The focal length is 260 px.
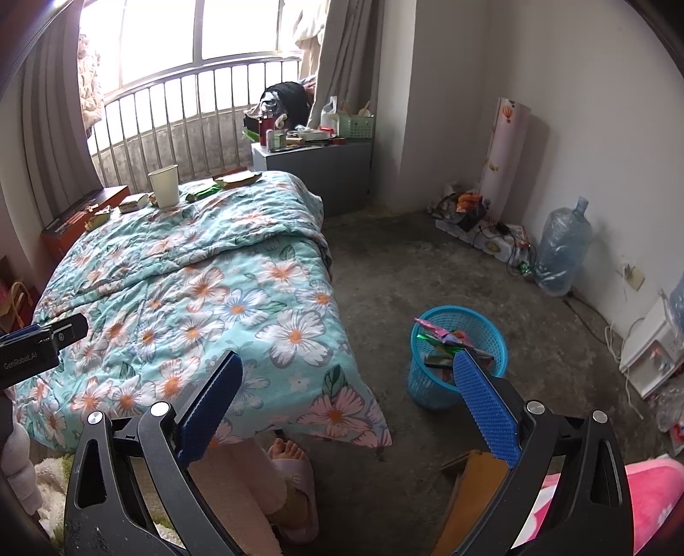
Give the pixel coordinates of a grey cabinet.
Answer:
[316, 171]

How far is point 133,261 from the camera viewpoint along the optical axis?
317 millimetres

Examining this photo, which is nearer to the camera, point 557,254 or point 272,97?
point 557,254

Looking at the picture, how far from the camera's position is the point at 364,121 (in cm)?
117.3

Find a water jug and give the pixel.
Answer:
(559, 252)

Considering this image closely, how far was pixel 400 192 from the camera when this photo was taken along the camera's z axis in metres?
1.39

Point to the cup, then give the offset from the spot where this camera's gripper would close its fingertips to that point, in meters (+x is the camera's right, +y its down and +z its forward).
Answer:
[163, 185], offset (-0.388, -0.237, 0.290)

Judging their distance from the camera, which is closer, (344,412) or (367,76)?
(344,412)

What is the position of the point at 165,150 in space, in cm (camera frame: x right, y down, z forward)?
(-161.4, -114.4, 166.4)

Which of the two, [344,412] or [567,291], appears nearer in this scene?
[344,412]

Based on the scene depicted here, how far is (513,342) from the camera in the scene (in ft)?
2.69

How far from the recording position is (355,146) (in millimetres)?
1193

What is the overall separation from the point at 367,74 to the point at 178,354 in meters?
1.59

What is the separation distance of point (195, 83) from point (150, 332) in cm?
232.1

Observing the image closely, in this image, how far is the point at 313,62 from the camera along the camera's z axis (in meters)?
1.62

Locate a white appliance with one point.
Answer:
[653, 354]

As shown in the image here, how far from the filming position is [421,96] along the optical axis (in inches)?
40.80

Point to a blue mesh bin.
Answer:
[426,385]

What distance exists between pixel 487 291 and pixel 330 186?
0.91 m

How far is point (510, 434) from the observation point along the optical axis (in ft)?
0.18

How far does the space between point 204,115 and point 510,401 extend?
2.52 meters

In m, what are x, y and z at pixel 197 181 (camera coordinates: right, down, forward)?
(-0.386, -0.252, 0.550)
